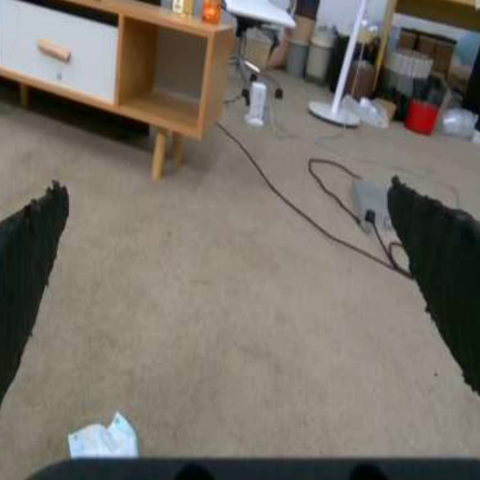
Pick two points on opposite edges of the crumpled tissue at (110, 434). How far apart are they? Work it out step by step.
True size ≈ 9.6 cm
Edge pixels: (68, 435), (136, 434)
Size in the image = √((136 - 68)² + (435 - 434)²) = 68 px
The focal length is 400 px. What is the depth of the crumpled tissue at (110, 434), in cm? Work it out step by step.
Distance = focal length · true size / size in the image = 400 · 9.6 / 68 = 56.5 cm
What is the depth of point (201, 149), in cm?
163.4
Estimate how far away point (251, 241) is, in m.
1.11
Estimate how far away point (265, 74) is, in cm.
337.8
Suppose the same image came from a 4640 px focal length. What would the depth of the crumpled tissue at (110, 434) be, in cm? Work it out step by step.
Distance = focal length · true size / size in the image = 4640 · 9.6 / 68 = 655.1 cm
